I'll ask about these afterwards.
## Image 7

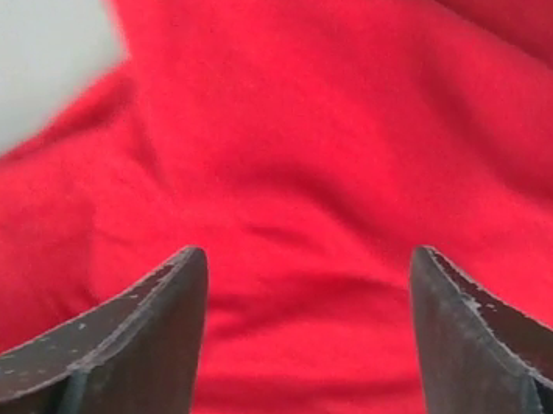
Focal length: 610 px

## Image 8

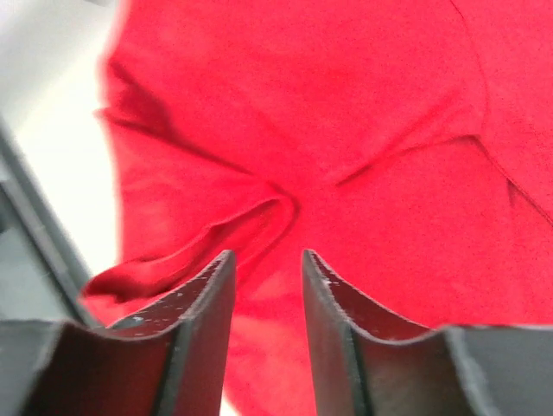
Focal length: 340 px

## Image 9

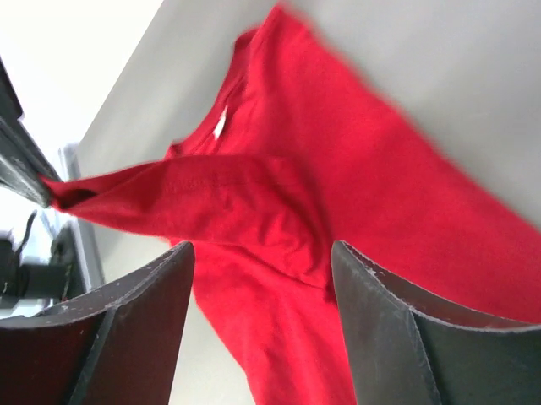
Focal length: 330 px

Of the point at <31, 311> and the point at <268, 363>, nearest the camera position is the point at <268, 363>.
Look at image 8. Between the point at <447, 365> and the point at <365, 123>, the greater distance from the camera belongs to the point at <365, 123>.
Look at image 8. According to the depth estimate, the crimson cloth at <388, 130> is 20.6 centimeters from the camera.
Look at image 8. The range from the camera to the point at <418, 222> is 20.7 centimeters.
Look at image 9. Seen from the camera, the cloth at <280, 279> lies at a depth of 26.3 centimeters.
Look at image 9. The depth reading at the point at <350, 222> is 24.0 centimeters.
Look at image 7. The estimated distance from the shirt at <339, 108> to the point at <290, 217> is 6.1 centimeters.
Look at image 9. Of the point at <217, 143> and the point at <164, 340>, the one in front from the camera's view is the point at <164, 340>.
